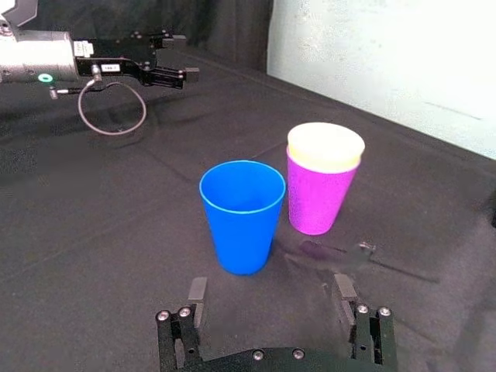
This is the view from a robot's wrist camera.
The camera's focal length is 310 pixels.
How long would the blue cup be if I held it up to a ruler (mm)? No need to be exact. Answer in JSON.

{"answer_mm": 93}

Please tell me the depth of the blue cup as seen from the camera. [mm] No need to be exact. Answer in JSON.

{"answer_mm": 202}

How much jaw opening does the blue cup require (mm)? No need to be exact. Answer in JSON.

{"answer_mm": 56}

